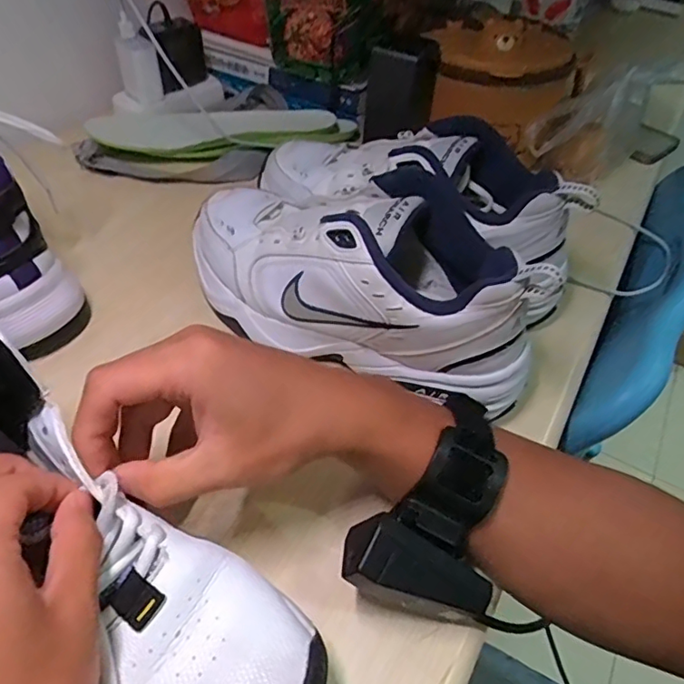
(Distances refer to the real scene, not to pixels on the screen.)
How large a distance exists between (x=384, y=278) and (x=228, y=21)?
536 mm

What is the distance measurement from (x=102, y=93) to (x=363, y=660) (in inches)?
24.37

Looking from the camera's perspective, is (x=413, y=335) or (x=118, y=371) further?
(x=413, y=335)

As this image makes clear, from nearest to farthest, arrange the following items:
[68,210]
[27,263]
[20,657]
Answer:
[20,657] < [27,263] < [68,210]

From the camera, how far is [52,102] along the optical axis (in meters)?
0.61

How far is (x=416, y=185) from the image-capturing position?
1.178 feet

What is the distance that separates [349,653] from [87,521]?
0.14 metres

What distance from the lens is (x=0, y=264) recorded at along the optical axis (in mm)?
340

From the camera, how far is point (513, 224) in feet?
1.21

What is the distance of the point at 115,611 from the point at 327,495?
13.3 cm

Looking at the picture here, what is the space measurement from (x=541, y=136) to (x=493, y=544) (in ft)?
1.35

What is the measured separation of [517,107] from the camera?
512 mm

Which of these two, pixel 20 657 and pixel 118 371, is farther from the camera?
pixel 118 371

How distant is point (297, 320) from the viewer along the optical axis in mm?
373

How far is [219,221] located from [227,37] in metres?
0.40

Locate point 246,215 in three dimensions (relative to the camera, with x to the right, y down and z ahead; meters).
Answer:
(-0.071, -0.094, 0.410)

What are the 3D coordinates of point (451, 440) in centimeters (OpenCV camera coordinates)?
(5.4, 4.8, 26.9)

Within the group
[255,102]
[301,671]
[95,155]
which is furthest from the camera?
[255,102]

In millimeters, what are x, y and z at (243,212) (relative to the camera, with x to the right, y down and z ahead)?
(-74, -97, 413)

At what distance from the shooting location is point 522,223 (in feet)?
1.20

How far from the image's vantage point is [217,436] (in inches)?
9.43

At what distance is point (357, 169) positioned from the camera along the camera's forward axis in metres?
0.43

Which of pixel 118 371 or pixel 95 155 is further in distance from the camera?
pixel 95 155
